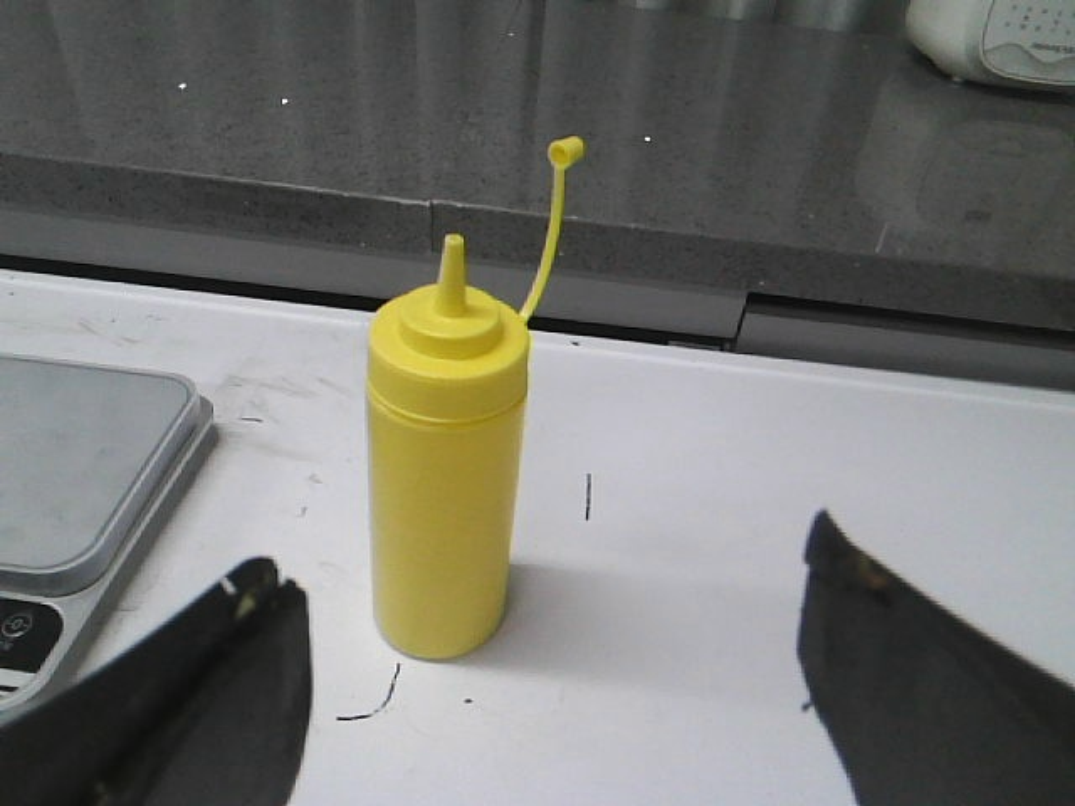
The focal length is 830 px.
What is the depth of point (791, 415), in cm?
55.2
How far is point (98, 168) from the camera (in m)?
0.55
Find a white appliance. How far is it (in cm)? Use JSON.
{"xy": [991, 34], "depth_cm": 81.3}
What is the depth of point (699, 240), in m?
0.55
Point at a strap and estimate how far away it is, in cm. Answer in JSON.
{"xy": [566, 155], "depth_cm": 31.1}
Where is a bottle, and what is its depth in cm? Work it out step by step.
Pixel: (445, 487)
Edges: (367, 376), (525, 403)
Span in pixels = sqrt((525 - 367)^2 + (403 - 376)^2) = 160 px
Real span ≈ 5.9 cm
Depth = focal length * real span / span in pixels = 830 * 5.9 / 160 = 30.6 cm
